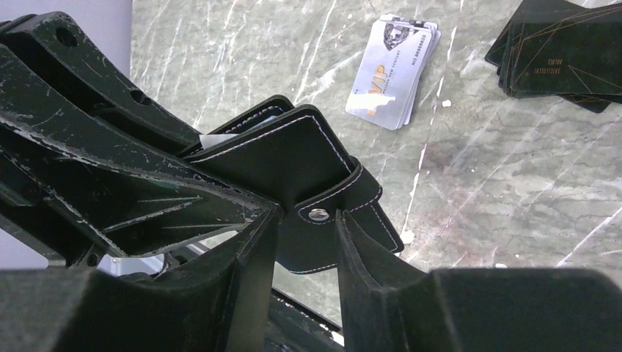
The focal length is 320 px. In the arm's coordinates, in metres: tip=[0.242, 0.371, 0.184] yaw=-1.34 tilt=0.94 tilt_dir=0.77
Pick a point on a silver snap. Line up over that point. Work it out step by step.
Silver snap: pixel (318, 214)
Spot straight below the gripper: (306, 213)
Offset right in the picture ≈ 0.004 m
Offset up in the picture ≈ -0.001 m
Picture right, in the arm's axes = (cos(yaw), sin(yaw)) = (cos(-1.34), sin(-1.34)) = (0.229, -0.973)
Picture up, in the arm's axes = (-sin(yaw), cos(yaw)) = (0.973, 0.229)
Move = offset right × picture right + offset up × picture up = 0.004 × (0.229, -0.973) + (-0.001) × (0.973, 0.229) = (0.000, -0.004) m
Target = tip + move = (0.242, 0.371) + (0.000, -0.004) = (0.242, 0.367) m
Length of the move = √(0.000² + (-0.004)²) = 0.004 m
Lined up to begin with (within 0.02 m)? 0.004 < 0.02, so yes
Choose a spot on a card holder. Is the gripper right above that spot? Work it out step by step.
Card holder: pixel (305, 174)
Spot straight below the gripper: (306, 213)
Offset right in the picture ≈ 0.006 m
Offset up in the picture ≈ 0.019 m
Picture right, in the arm's axes = (cos(yaw), sin(yaw)) = (cos(-1.34), sin(-1.34)) = (0.229, -0.973)
Picture up, in the arm's axes = (-sin(yaw), cos(yaw)) = (0.973, 0.229)
Move = offset right × picture right + offset up × picture up = 0.006 × (0.229, -0.973) + 0.019 × (0.973, 0.229) = (0.020, -0.001) m
Target = tip + move = (0.242, 0.371) + (0.020, -0.001) = (0.262, 0.370) m
Length of the move = √(0.020² + (-0.001)²) = 0.02002 m
Lined up (within 0.02 m)? 0.02002 ≥ 0.02, so no
